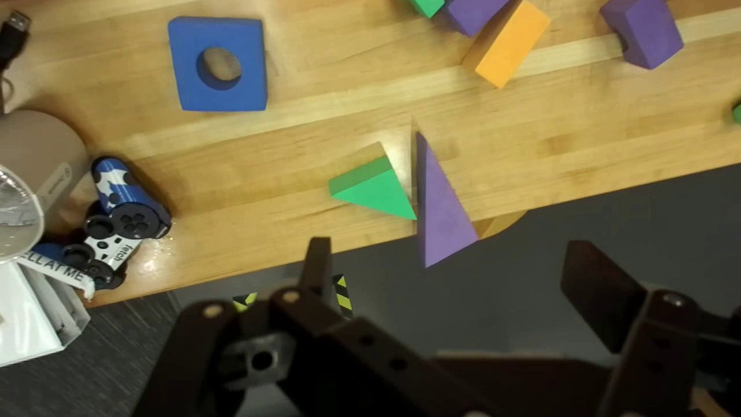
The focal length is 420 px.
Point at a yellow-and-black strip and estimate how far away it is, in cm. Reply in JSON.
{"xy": [340, 285], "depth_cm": 184.6}
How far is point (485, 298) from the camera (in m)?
2.02
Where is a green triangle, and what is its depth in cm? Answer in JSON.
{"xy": [366, 187], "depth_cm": 45.2}
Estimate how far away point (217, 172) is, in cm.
45.7
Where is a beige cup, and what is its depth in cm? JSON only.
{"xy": [44, 161], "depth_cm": 34.7}
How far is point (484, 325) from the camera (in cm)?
211.2
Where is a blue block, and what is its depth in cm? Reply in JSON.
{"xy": [209, 94], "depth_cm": 38.4}
